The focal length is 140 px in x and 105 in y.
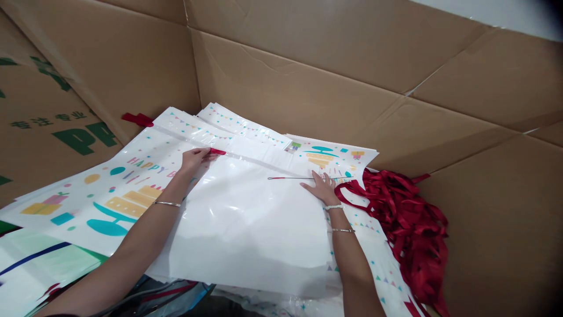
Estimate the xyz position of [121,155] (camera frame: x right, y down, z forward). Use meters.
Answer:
(-0.505, -0.015, 0.437)

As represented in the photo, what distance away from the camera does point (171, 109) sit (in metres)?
0.476

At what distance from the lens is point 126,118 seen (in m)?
0.401

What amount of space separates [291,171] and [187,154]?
1.208 ft

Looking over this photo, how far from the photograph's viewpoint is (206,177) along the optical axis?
0.422 metres

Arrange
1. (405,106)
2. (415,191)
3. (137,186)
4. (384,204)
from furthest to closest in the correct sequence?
1. (415,191)
2. (384,204)
3. (405,106)
4. (137,186)

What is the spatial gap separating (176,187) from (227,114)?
0.425m

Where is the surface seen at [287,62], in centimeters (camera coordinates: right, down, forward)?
(2.3, -39.7, 42.6)

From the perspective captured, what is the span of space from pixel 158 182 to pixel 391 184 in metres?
0.849

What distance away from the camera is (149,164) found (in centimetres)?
44.5

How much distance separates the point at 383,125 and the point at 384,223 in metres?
0.458

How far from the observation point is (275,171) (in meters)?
0.520

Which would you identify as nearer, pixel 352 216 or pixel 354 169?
pixel 352 216

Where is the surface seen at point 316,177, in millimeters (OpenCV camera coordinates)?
(143, 95, 542)

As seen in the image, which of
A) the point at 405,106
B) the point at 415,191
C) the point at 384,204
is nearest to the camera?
the point at 405,106

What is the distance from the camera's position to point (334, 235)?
0.377 metres

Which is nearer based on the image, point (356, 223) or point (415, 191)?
point (356, 223)

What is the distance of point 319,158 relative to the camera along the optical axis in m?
0.663

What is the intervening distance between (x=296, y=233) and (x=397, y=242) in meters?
0.346

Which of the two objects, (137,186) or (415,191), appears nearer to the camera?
(137,186)

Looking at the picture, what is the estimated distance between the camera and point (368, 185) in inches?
23.50

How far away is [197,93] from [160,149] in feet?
1.085

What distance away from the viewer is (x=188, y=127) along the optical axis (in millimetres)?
508
